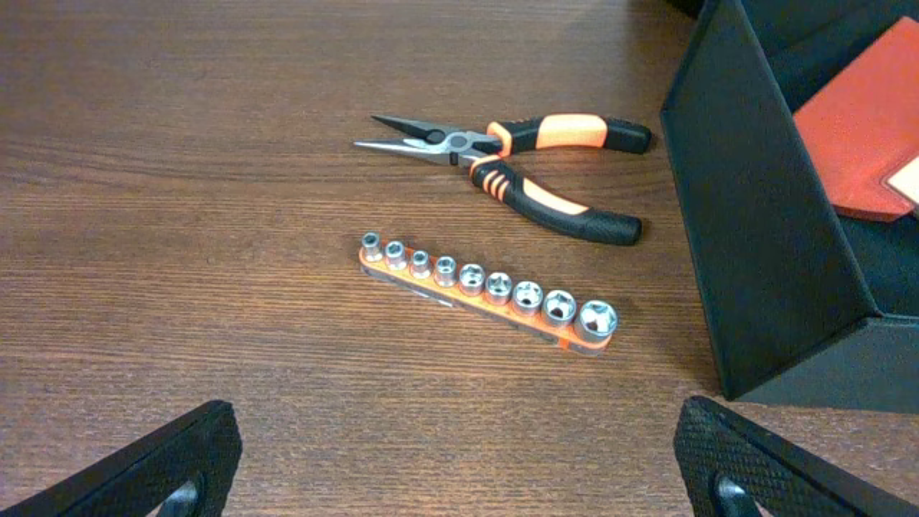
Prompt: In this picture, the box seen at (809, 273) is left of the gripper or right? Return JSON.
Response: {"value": "right"}

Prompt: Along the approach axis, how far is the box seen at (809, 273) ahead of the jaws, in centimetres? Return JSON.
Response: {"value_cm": 5.4}

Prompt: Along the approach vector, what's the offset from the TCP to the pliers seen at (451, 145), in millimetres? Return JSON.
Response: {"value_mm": 192}

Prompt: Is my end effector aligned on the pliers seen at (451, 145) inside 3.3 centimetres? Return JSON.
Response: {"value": true}

